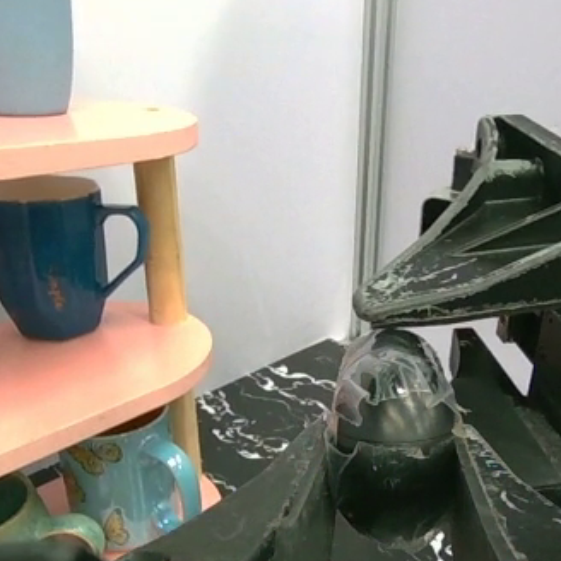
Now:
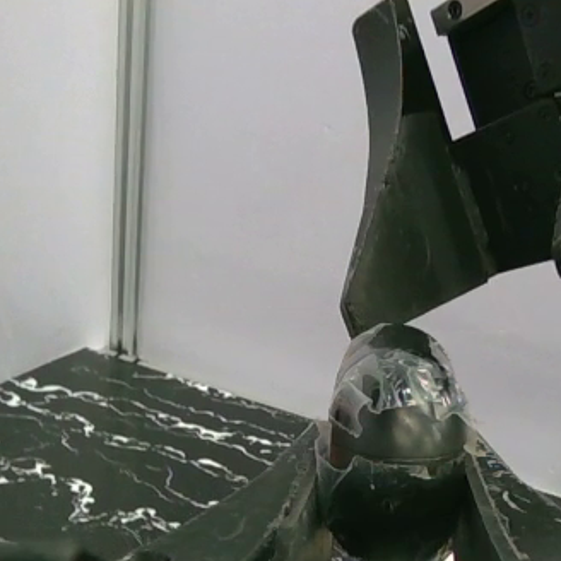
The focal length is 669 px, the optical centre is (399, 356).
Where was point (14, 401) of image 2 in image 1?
[269, 385]
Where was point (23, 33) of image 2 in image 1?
[282, 67]
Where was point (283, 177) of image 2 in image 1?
hidden
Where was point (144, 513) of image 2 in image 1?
hidden
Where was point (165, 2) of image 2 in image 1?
[402, 20]
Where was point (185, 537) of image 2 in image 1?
on the gripper
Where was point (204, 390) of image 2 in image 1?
hidden
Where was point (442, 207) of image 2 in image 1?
moved
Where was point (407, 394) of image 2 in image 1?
moved
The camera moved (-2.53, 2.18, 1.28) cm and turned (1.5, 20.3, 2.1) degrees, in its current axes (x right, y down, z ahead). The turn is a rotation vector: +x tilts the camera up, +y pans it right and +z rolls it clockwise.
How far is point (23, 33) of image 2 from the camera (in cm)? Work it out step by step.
Same point in image 1: (282, 67)
Lens distortion: too large to triangulate
Depth ≈ 66.3 cm
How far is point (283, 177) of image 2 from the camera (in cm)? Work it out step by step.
Same point in image 1: hidden, so can't triangulate
Depth ≈ 81.0 cm
